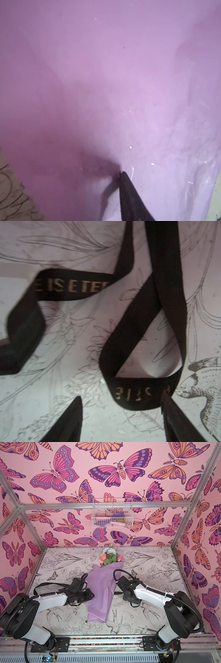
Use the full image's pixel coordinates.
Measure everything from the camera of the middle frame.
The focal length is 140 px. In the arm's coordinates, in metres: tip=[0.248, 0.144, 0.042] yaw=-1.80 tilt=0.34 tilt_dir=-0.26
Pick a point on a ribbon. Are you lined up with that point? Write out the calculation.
Ribbon: pixel (165, 269)
Where the gripper would land: (120, 386)
Offset right in the picture ≈ 0.039 m
Offset up in the picture ≈ 0.091 m
Picture right, in the arm's axes = (cos(yaw), sin(yaw)) = (cos(-1.80), sin(-1.80)) = (-0.227, -0.974)
Picture up, in the arm's axes = (-sin(yaw), cos(yaw)) = (0.974, -0.227)
Move = offset right × picture right + offset up × picture up = 0.039 × (-0.227, -0.974) + 0.091 × (0.974, -0.227) = (0.080, -0.059) m
Goal = tip + move = (0.248, 0.144) + (0.080, -0.059) = (0.328, 0.085) m
Length of the move = √(0.080² + (-0.059)²) = 0.099 m
Lined up (within 0.02 m)? 0.099 ≥ 0.02, so no
